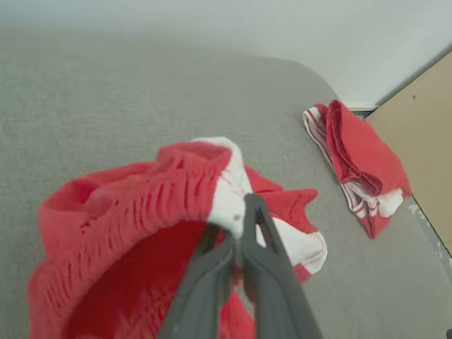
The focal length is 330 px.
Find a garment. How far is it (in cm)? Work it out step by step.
Pixel: (361, 158)
Opposite edges: (330, 104), (391, 215)
Apparent size = √((391 − 330)² + (215 − 104)²) = 127 px
Physical size ≈ 16.9 cm
Depth = focal length × physical size ÷ apparent size = 330 × 16.9 ÷ 127 = 43.9 cm
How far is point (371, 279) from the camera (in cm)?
38.0
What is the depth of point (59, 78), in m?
0.26
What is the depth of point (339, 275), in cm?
34.4
